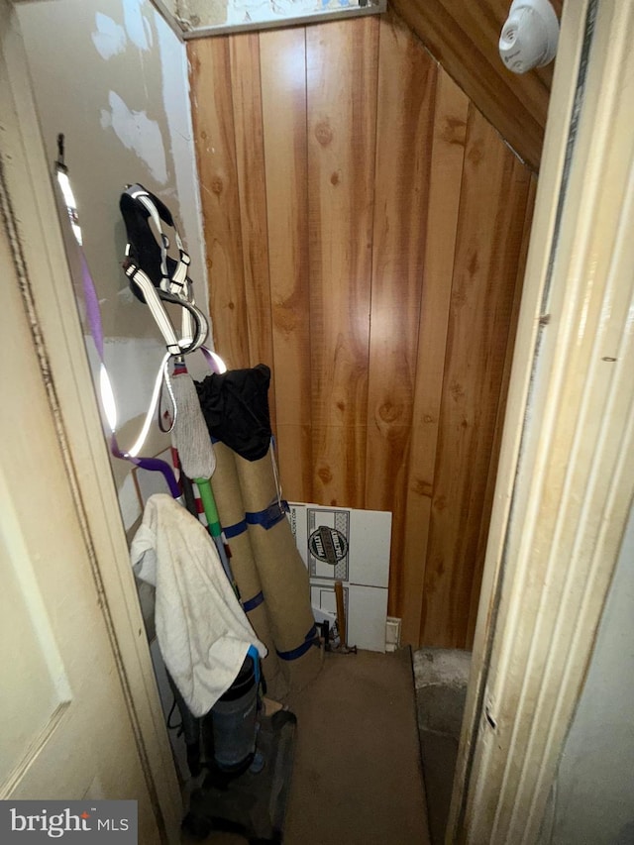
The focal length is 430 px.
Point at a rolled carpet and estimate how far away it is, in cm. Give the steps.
Location: (245, 566)
Edge pixels: (215, 443), (278, 698)
Size in pixels = sqrt((278 - 215)**2 + (698 - 443)**2) = 263 px
Physical size ~ 80.2 cm
Distance from the camera = focal length * physical size / size in pixels = 430 * 80.2 / 263 = 131.1 cm
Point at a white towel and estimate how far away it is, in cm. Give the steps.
Location: (191, 604)
Edge pixels: (158, 495), (219, 697)
Size in pixels = sqrt((219 - 158)**2 + (697 - 495)**2) = 211 px
Physical size ~ 48.1 cm
Distance from the camera = focal length * physical size / size in pixels = 430 * 48.1 / 211 = 98.0 cm
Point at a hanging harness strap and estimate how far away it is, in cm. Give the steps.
Location: (160, 269)
Edge pixels: (131, 186), (188, 351)
Size in pixels = sqrt((188 - 131)**2 + (351 - 186)**2) = 175 px
Physical size ~ 36.9 cm
Distance from the camera = focal length * physical size / size in pixels = 430 * 36.9 / 175 = 90.7 cm
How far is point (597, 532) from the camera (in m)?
0.528
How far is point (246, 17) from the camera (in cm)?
107.6
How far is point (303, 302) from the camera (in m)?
1.276
